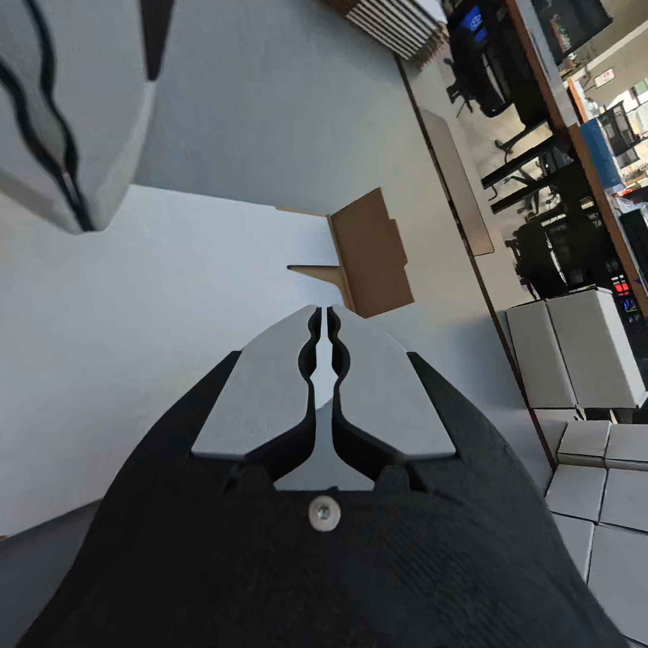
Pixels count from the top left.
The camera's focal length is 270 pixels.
### Find which of the table at (280, 123) and the sheet at (158, 315) lies farther from the camera. Format: JSON
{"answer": "table"}

### Quick one: depth of the spot at (11, 259) (centimetres)? Format: JSON
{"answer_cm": 12.1}

### how far away is the spot at (611, 37) from the camera in this shot
I need it in centimetres. Format: JSON
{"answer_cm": 495.5}

